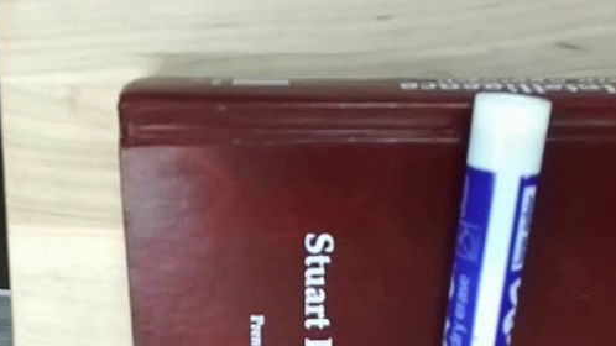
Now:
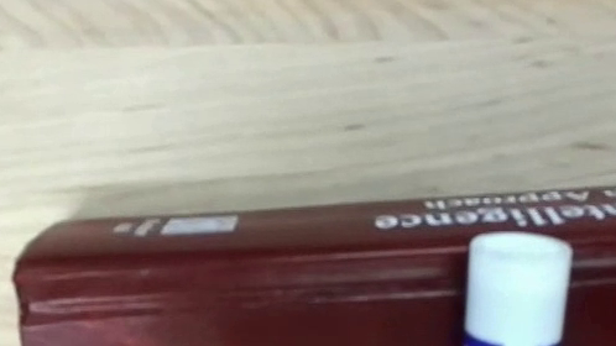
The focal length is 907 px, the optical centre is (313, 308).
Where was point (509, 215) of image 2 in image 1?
[504, 86]
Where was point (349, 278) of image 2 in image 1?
[379, 124]
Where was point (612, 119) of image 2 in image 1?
[588, 25]
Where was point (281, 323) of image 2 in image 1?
[324, 157]
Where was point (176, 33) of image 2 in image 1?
out of view
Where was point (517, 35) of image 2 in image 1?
out of view
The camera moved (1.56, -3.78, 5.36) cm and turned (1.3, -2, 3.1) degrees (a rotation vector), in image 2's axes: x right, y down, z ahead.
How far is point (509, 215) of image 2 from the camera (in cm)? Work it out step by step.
In image 1: (504, 86)
Lens distortion: small
Corrected for the turn = (504, 86) rotated by (-1.3, 2, -3.1) degrees = (524, 95)
Parallax in y = 95 - 215 = -120 px
Pixels from centre = 95 - 308 = -213 px
Depth = (focal length × move down - pixels from centre × move ahead) / parallax = (907 × (-3.78) - (-213) × 5.36) / (-120) = (-3428.46 - (-1141.68)) / (-120) = -2286.78 / (-120) = 19.1 cm
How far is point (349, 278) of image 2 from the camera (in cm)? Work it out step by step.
In image 1: (379, 124)
Lens distortion: small
Corrected for the turn = (379, 124) rotated by (-1.3, 2, -3.1) degrees = (401, 141)
Parallax in y = 141 - 278 = -137 px
Pixels from centre = 141 - 308 = -167 px
Depth = (focal length × move down - pixels from centre × move ahead) / parallax = (907 × (-3.78) - (-167) × 5.36) / (-137) = (-3428.46 - (-895.12)) / (-137) = -2533.34 / (-137) = 18.5 cm
